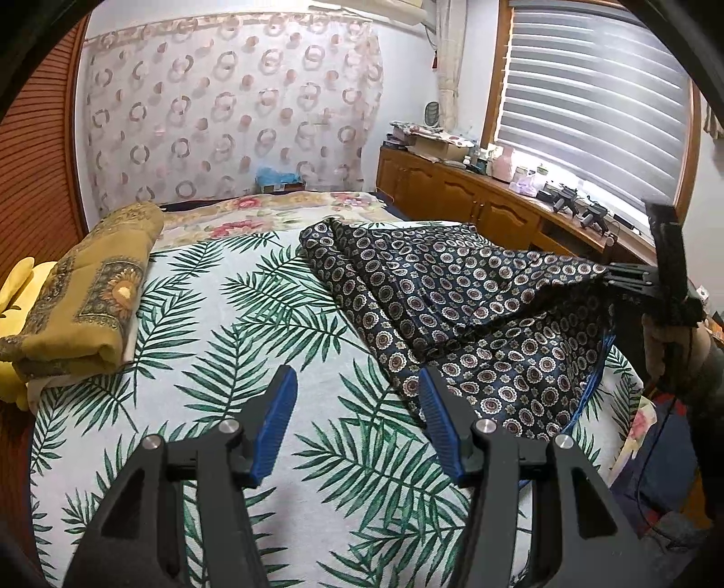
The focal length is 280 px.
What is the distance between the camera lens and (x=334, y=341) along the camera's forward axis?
0.24 metres

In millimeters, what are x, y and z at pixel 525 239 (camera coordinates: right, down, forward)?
(827, -305, 1188)

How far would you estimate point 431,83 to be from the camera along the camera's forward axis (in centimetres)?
178.0

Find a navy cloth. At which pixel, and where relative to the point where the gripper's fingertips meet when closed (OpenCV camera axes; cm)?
[453,307], offset (9.3, -2.8, 13.4)

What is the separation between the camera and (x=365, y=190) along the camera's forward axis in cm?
225.2

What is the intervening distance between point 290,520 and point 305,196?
4.616 ft

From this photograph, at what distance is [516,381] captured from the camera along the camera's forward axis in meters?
0.20

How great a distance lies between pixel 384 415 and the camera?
0.19 m

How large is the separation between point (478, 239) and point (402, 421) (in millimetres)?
341

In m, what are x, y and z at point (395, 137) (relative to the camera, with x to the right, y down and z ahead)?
(0.288, -1.290, 1.925)

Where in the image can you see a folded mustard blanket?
(91, 294)

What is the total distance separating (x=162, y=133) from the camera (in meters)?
1.24

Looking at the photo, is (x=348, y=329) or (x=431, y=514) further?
(x=348, y=329)

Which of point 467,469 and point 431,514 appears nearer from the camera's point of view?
point 467,469

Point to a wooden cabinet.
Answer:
[475, 204]

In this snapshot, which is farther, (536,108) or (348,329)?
(536,108)

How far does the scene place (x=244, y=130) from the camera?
153.8 centimetres

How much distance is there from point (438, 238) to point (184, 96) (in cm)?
192.3

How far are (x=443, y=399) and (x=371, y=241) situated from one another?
0.848ft

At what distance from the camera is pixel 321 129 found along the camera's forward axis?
5.778ft
